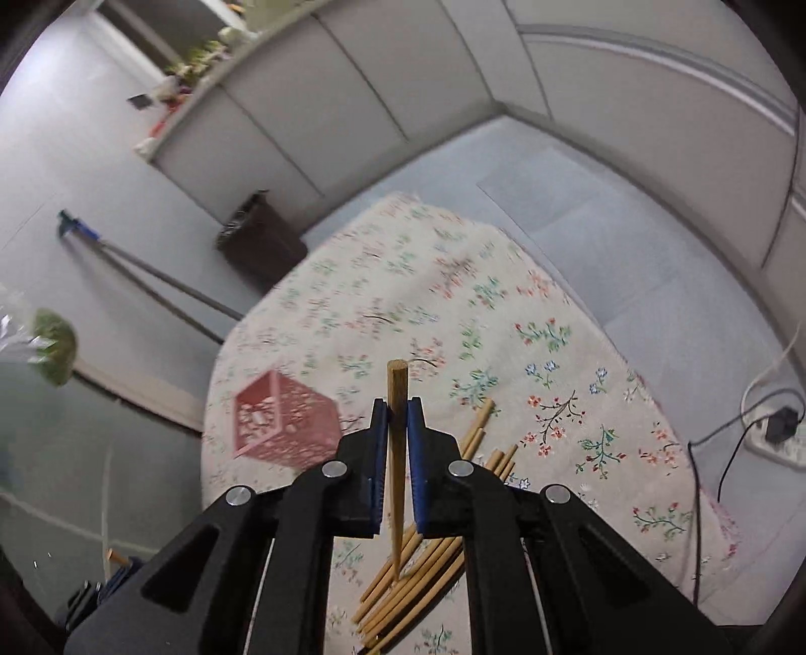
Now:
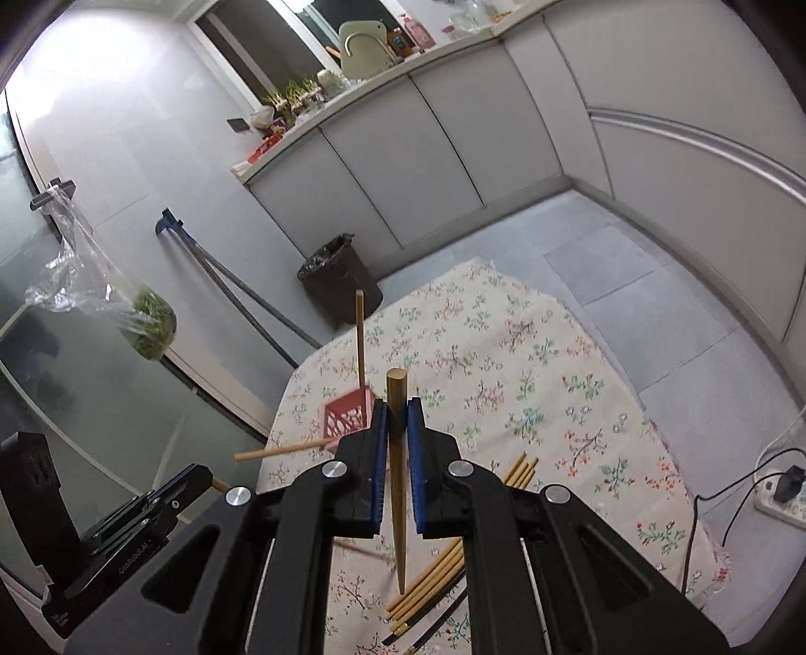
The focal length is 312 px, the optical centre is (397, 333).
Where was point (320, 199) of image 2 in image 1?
[229, 160]
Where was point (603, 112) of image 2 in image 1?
[536, 29]
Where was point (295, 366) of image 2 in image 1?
[221, 345]
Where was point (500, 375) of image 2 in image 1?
[436, 329]
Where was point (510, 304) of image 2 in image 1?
[439, 239]
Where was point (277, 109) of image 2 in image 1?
[181, 76]
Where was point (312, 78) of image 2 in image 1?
[215, 38]
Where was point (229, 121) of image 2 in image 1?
[131, 100]
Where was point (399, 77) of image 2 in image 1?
[303, 19]
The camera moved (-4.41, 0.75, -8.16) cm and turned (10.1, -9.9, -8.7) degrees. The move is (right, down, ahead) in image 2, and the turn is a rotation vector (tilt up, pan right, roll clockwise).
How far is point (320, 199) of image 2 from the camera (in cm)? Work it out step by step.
Same point in image 1: (229, 160)
Lens distortion: too large to triangulate
Depth by eye ≈ 118.1 cm
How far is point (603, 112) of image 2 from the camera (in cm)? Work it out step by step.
Same point in image 1: (536, 29)
Lens distortion: too large to triangulate
Depth by eye ≈ 53.8 cm
